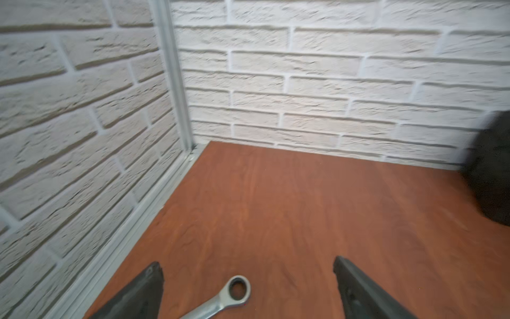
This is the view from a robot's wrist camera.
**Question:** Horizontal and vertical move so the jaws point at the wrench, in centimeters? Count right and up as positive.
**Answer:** (-4.1, -19.4)

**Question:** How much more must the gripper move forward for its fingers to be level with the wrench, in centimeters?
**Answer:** 8.4

